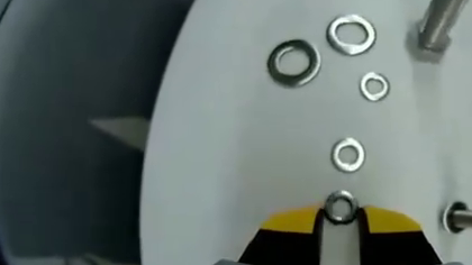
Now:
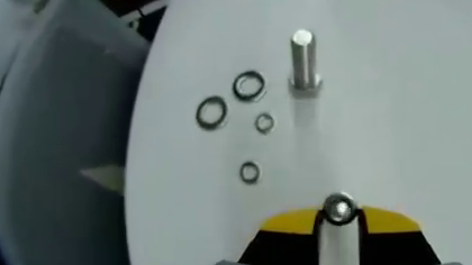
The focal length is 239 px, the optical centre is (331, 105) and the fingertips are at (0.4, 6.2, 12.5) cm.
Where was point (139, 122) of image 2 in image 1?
[179, 65]
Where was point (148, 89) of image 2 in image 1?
[197, 23]
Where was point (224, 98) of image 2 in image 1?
[311, 45]
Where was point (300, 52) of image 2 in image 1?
out of view
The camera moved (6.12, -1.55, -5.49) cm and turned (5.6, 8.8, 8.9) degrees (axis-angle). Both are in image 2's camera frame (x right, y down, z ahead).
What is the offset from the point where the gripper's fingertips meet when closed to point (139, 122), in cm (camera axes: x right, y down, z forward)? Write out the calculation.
Same point in image 1: (179, 65)
Lens distortion: too large to triangulate
Depth by eye ≈ 20.0 cm
Right of the camera ≈ -21.1 cm
Down from the camera ≈ 1.9 cm
Offset = (right, down, depth) − fingertips = (-21.1, 1.9, 20.0) − (0.4, 6.2, 12.5) = (-21.5, -4.3, 7.5) cm
Between the fingers? no
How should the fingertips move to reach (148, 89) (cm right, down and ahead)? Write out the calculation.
Same point in image 1: (197, 23)
Lens distortion: too large to triangulate
Depth by eye ≈ 22.0 cm
Right of the camera ≈ -21.4 cm
Down from the camera ≈ -1.9 cm
Offset = (right, down, depth) − fingertips = (-21.4, -1.9, 22.0) − (0.4, 6.2, 12.5) = (-21.8, -8.1, 9.5) cm
Between the fingers? no
